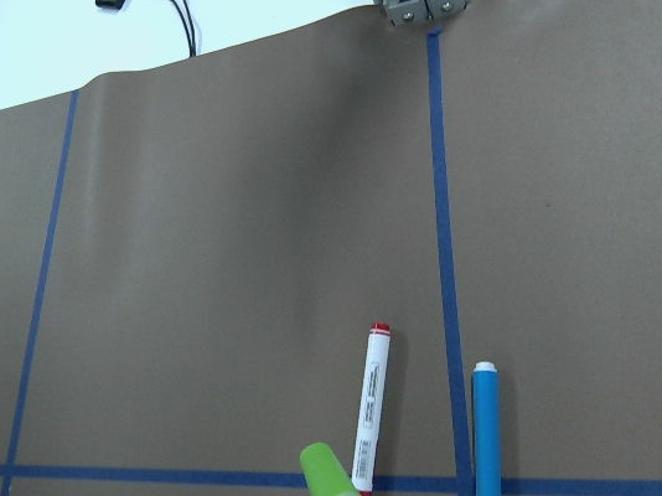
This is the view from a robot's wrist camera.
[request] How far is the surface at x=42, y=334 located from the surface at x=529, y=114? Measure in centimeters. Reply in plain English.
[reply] The Euclidean distance from the surface at x=42, y=334 to the surface at x=529, y=114 measures 47.7 centimeters.
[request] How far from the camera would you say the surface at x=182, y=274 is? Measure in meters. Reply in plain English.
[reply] The estimated depth of the surface at x=182, y=274 from the camera is 0.507 meters.
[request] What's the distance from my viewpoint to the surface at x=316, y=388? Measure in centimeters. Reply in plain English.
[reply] Measured from the camera, the surface at x=316, y=388 is 43.0 centimeters away.
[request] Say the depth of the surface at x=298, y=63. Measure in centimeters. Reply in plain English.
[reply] In camera coordinates, the surface at x=298, y=63 has a depth of 53.9 centimeters.
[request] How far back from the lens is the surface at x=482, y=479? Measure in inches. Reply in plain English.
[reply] Along the camera's viewing axis, the surface at x=482, y=479 is 14.2 inches out.
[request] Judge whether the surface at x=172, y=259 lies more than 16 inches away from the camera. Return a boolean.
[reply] true
